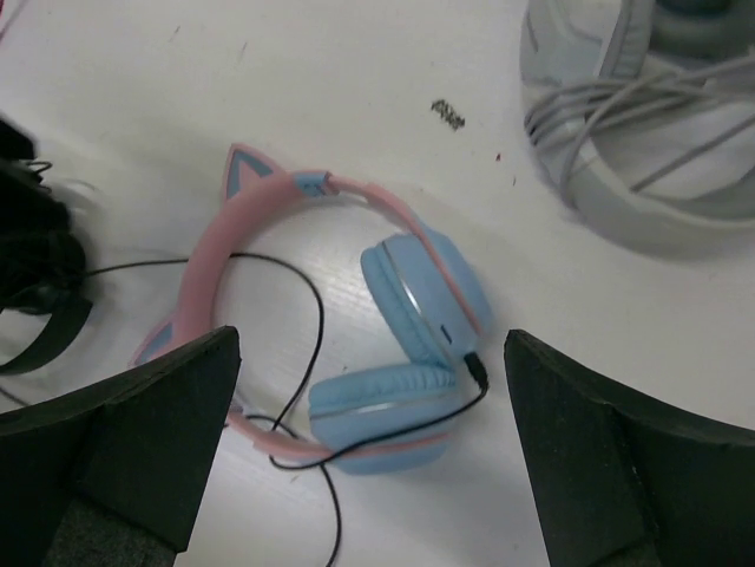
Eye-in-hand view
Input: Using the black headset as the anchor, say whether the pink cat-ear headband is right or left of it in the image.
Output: Right
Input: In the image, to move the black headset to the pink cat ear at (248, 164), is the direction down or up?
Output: Up
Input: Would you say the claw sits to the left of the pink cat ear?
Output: No
